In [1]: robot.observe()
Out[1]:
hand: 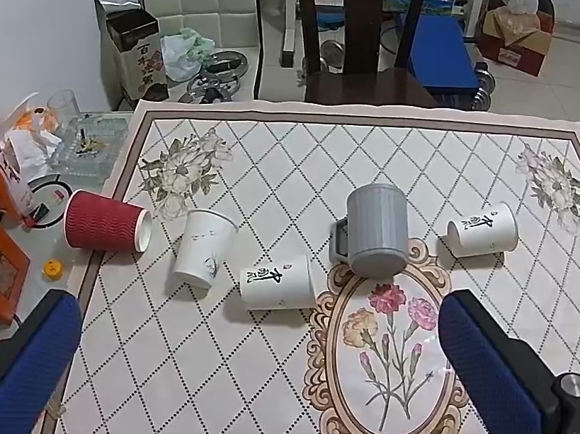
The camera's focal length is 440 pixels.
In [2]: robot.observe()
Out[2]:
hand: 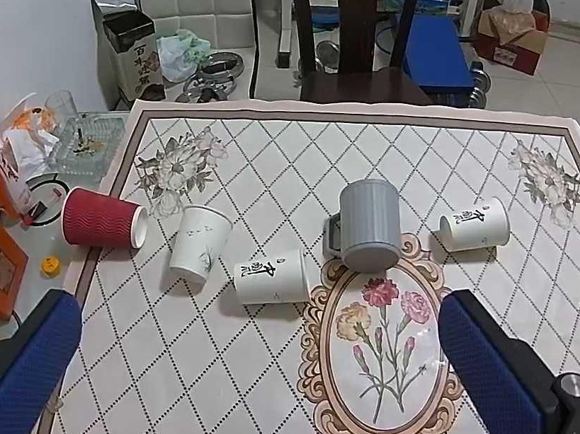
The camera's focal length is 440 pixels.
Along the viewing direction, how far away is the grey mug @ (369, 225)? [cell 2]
I'd estimate 53.3 centimetres.
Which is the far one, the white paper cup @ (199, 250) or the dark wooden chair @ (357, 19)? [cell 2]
The dark wooden chair is deeper.
